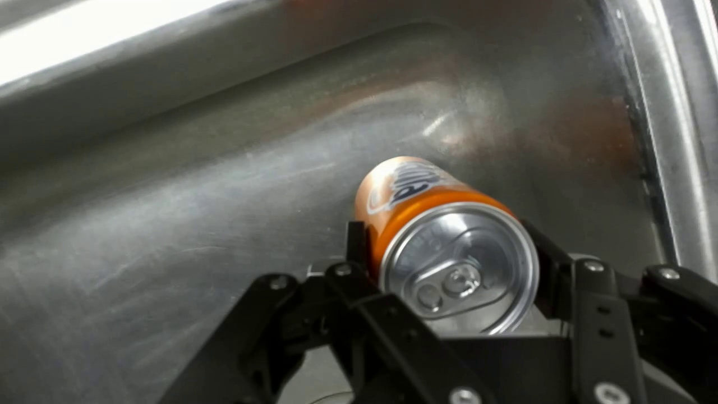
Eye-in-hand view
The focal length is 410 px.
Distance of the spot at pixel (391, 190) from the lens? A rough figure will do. 16 cm
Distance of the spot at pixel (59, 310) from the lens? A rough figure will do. 26 cm
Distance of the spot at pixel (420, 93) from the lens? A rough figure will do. 24 cm
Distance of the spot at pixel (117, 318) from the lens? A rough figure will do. 26 cm
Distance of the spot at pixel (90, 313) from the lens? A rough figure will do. 26 cm
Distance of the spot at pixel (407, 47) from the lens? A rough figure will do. 23 cm
